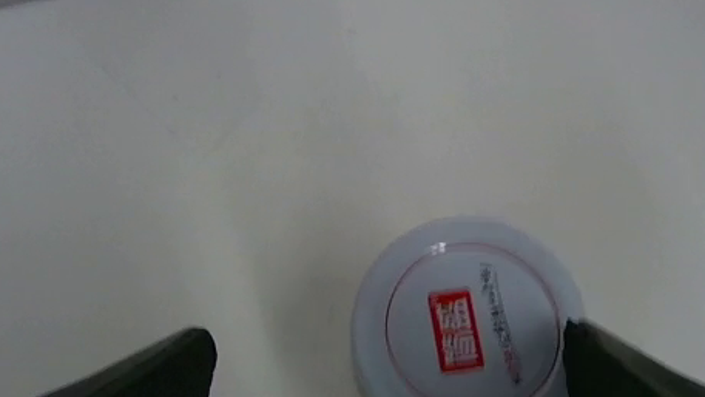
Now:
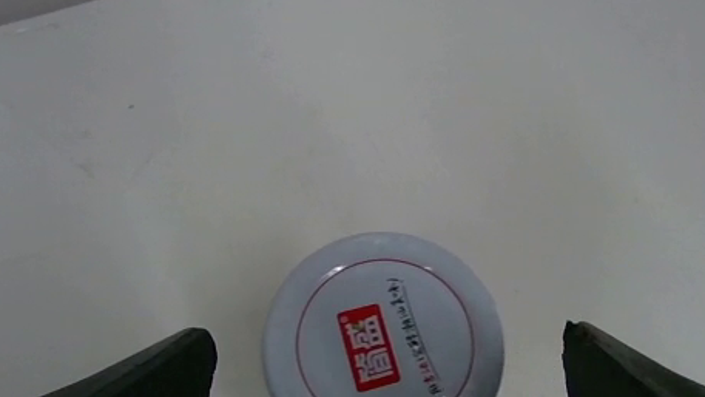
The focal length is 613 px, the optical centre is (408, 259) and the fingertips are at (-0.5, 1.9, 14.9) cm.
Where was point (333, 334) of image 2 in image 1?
[423, 314]
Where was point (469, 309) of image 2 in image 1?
[556, 299]
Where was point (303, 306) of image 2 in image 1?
[394, 285]
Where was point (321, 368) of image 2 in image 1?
[409, 347]
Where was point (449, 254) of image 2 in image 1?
[538, 242]
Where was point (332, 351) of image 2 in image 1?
[420, 331]
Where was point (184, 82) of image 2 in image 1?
[269, 54]
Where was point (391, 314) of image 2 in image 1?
[480, 298]
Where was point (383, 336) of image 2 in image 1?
[471, 320]
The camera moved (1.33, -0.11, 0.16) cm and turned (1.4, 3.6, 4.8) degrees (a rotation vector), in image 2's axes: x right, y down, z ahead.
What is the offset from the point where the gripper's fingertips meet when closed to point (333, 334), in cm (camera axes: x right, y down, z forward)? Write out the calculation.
Match in image 1: (423, 314)
Lens distortion: small
Without the rotation = (423, 314) rotated by (-1.4, -3.6, -4.8) degrees = (390, 329)
Parallax in x = 390 - 333 = 57 px
Pixels from centre = 390 - 408 = -18 px
Depth = (focal length * move right - pixels from centre * move ahead) / parallax = (613 * 1.33 - (-18) * 0.16) / 57 = (815.29 - (-2.88)) / 57 = 818.17 / 57 = 14.4 cm
Right of the camera = (x - centre x) * depth / focal length = (333 - 408) * 14.4 / 613 = -1.8 cm
Down from the camera = (y - centre y) * depth / focal length = (334 - 259) * 14.4 / 613 = 1.8 cm
Offset = (right, down, depth) - fingertips = (-1.8, 1.8, 14.4) - (-0.5, 1.9, 14.9) = (-1.3, -0.1, -0.5) cm
Between the fingers? yes
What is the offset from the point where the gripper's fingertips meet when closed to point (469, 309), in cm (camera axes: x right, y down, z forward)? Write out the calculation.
Match in image 1: (556, 299)
Lens distortion: small
Without the rotation = (556, 299) rotated by (-1.4, -3.6, -4.8) degrees = (519, 303)
Parallax in x = 519 - 469 = 50 px
Pixels from centre = 519 - 408 = 111 px
Depth = (focal length * move right - pixels from centre * move ahead) / parallax = (613 * 1.33 - 111 * 0.16) / 50 = (815.29 - 17.76) / 50 = 797.53 / 50 = 16.0 cm
Right of the camera = (x - centre x) * depth / focal length = (469 - 408) * 16.0 / 613 = 1.6 cm
Down from the camera = (y - centre y) * depth / focal length = (309 - 259) * 16.0 / 613 = 1.3 cm
Offset = (right, down, depth) - fingertips = (1.6, 1.3, 16.0) - (-0.5, 1.9, 14.9) = (2.1, -0.6, 1.1) cm
Between the fingers? maybe
